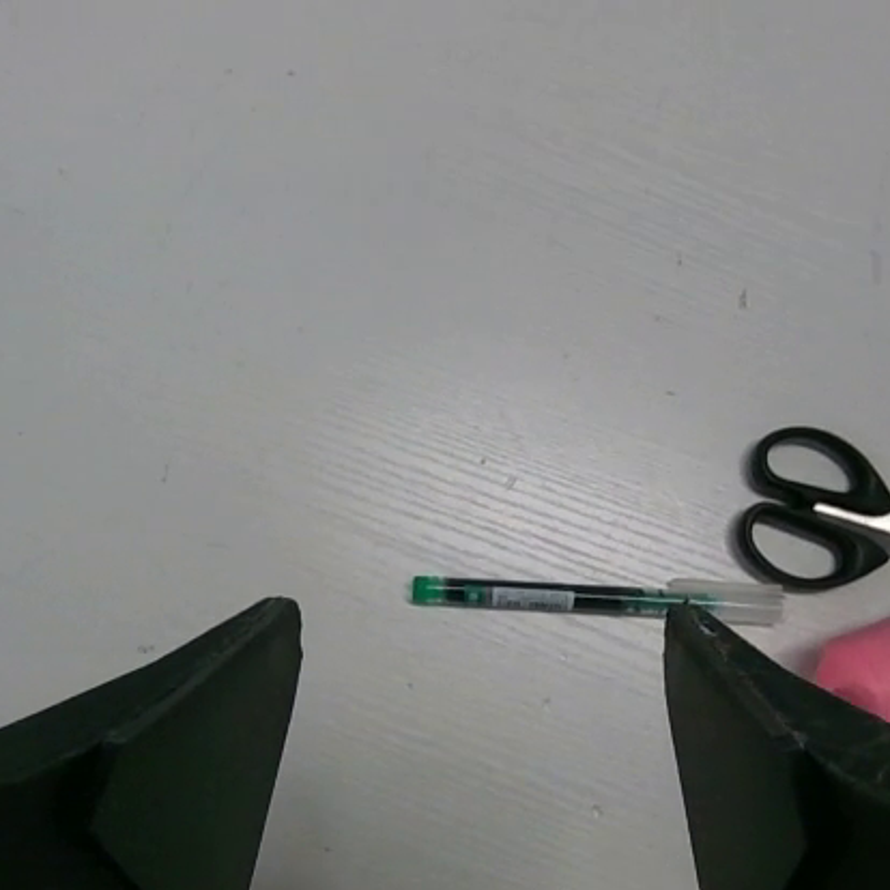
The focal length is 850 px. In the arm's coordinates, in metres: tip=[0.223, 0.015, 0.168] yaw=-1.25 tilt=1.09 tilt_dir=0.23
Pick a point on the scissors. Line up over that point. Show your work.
Scissors: pixel (856, 525)
Going straight down, the gripper lands at: (423, 658)
Error right in the picture ≈ 0.169 m
Error up in the picture ≈ 0.053 m
Picture right, in the arm's axes = (cos(yaw), sin(yaw)) = (cos(-1.25), sin(-1.25)) = (0.315, -0.949)
Picture up, in the arm's axes = (-sin(yaw), cos(yaw)) = (0.949, 0.315)
Move = error right · picture right + error up · picture up = 0.169 · (0.315, -0.949) + 0.053 · (0.949, 0.315) = (0.104, -0.144) m
Target = tip + move = (0.223, 0.015) + (0.104, -0.144) = (0.327, -0.129) m
Length of the move = √(0.104² + (-0.144)²) = 0.178 m
Lined up to begin with (within 0.02 m)? 0.178 ≥ 0.02, so no
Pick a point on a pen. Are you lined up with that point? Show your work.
Pen: pixel (742, 603)
Going straight down, the gripper lands at: (423, 658)
Error right in the picture ≈ 0.119 m
Error up in the picture ≈ 0.022 m
Picture right, in the arm's axes = (cos(yaw), sin(yaw)) = (cos(-1.25), sin(-1.25)) = (0.315, -0.949)
Picture up, in the arm's axes = (-sin(yaw), cos(yaw)) = (0.949, 0.315)
Move = error right · picture right + error up · picture up = 0.119 · (0.315, -0.949) + 0.022 · (0.949, 0.315) = (0.058, -0.106) m
Target = tip + move = (0.223, 0.015) + (0.058, -0.106) = (0.281, -0.091) m
Length of the move = √(0.058² + (-0.106)²) = 0.121 m
Lined up (within 0.02 m)? 0.121 ≥ 0.02, so no
